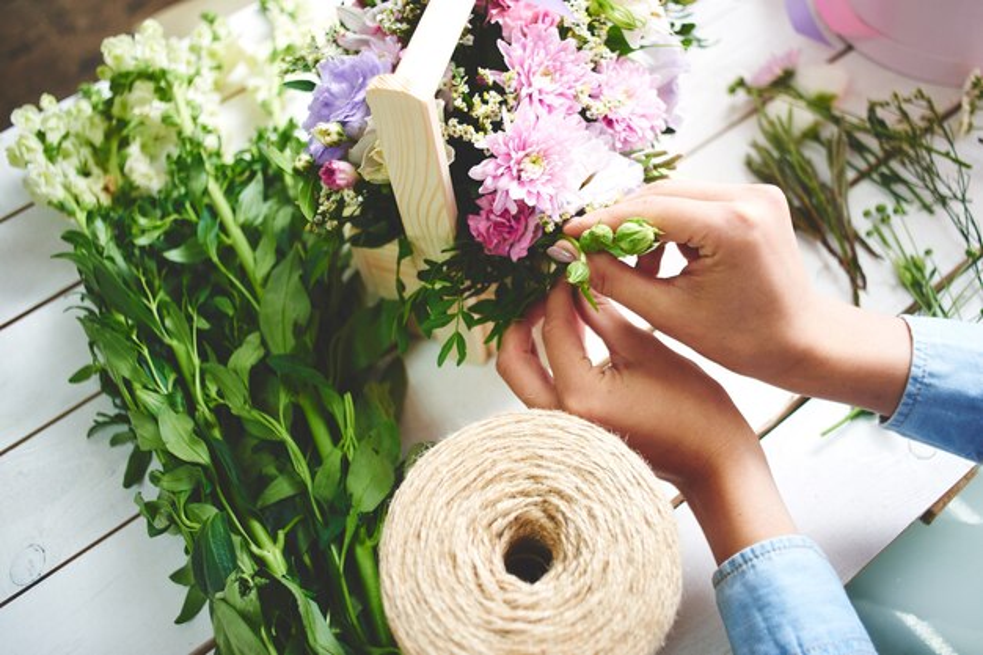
Estimate the distance between the camera and the purple flower seen at [537, 162].
[A] 25.4 inches
[B] 42.6 inches
[C] 119.4 inches
[D] 71.3 inches
Answer: A
How far from the camera would you say point [464, 402] is?
[A] 32.0 inches
[B] 15.7 inches
Answer: A
Checking: how far is point [922, 154] from my camera right now?
[A] 15.2 inches
[B] 34.1 inches
[C] 10.1 inches
[D] 22.7 inches
Answer: B
Measure how far point [922, 154] and the purple flower seen at [537, 162] are from each other.
[A] 14.1 inches
[B] 3.8 inches
[C] 7.3 inches
Answer: A
Range to point [770, 104]?
[A] 75.3 inches
[B] 16.8 inches
[C] 35.5 inches
[D] 159.4 inches
Answer: C
For this image, determine the depth of point [393, 143].
[A] 12.9 inches
[B] 25.1 inches
[C] 95.2 inches
[D] 48.9 inches
Answer: B
